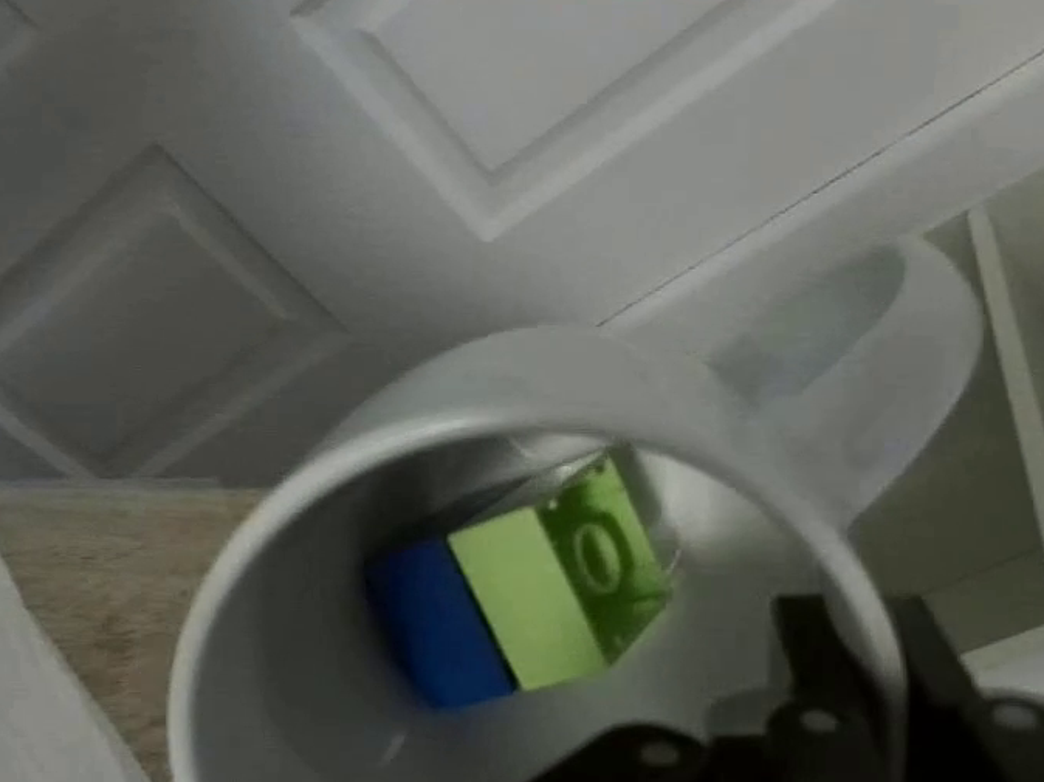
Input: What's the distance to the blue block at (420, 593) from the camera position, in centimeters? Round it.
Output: 20
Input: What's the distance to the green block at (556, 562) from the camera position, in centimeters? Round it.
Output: 20
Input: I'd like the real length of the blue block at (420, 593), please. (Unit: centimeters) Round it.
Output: 3
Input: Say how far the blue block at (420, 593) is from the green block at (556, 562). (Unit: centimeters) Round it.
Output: 3
